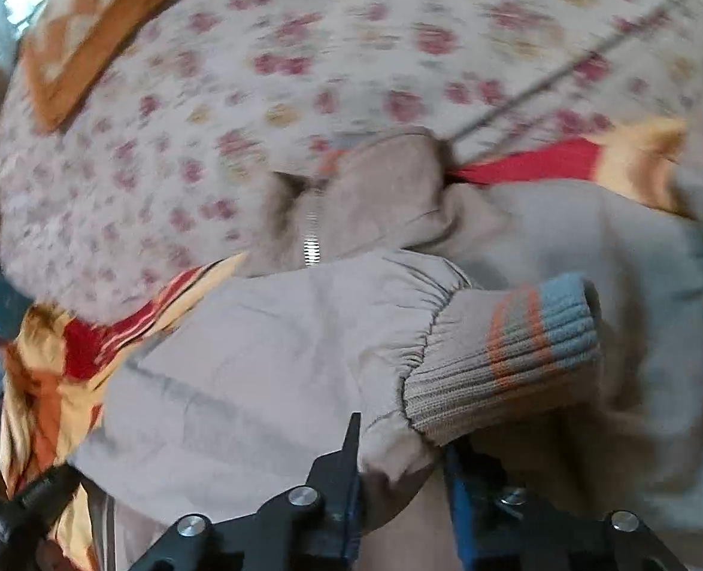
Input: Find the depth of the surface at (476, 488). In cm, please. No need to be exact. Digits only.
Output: 7
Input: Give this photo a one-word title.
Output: Jacket
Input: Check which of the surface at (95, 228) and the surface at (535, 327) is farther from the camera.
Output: surface at (95, 228)
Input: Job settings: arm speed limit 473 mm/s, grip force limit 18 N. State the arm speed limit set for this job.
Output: The arm speed limit is 473 mm/s.
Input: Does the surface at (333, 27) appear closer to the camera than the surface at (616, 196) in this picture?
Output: No
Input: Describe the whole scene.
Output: A black gripper reaches in from the bottom of the view toward a greyish-beige garment with a zip collar and a ribbed cuff striped in orange and blue. The garment lies over a colourful cloth in red, orange and yellow. Behind it is a pale fabric with a floral print, and an orange-edged cloth shows in the top left corner.
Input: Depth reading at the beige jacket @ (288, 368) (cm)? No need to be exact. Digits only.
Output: 15
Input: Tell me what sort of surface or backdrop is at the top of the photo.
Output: It is a pale fabric covered in a pink, red and yellowish floral print.
